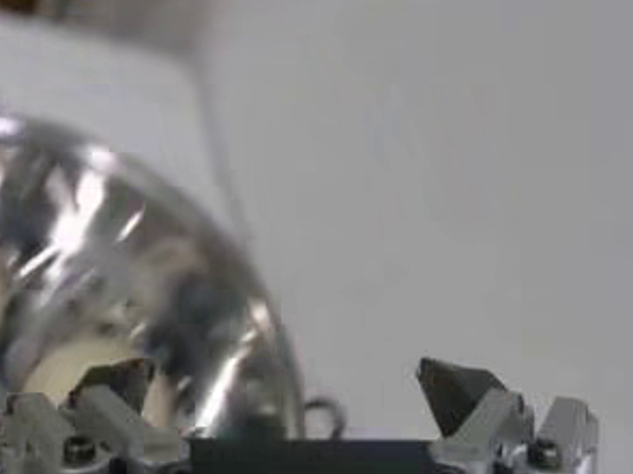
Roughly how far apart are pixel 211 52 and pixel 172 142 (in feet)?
0.567

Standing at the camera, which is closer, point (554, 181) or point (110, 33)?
point (554, 181)

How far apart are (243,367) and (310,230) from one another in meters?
0.282

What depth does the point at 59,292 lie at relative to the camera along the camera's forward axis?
0.403m

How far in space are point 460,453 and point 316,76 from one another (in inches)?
21.56

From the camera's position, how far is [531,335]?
43.1cm

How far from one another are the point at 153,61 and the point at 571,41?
0.568 m

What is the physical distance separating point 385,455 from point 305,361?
1.537 feet

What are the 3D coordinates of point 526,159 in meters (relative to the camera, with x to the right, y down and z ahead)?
(0.129, -0.048, 0.448)

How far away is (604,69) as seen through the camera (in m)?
0.410

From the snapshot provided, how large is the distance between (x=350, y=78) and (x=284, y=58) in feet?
0.433

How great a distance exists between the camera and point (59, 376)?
0.332 meters

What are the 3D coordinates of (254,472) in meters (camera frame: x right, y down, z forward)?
(-0.014, 0.052, 0.157)

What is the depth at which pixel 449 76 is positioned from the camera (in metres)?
0.514

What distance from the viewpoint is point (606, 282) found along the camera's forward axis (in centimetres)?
39.5

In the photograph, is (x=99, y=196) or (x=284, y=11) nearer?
(x=99, y=196)

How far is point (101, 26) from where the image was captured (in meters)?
1.366

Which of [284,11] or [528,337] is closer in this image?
[528,337]

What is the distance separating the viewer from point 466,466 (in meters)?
0.154

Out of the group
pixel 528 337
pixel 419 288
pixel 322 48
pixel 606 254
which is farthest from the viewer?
pixel 322 48

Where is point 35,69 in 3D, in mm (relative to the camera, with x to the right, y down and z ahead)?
(-310, -184, 742)

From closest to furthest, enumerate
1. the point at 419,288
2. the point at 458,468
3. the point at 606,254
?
the point at 458,468 → the point at 606,254 → the point at 419,288

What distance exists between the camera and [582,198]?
41.3cm
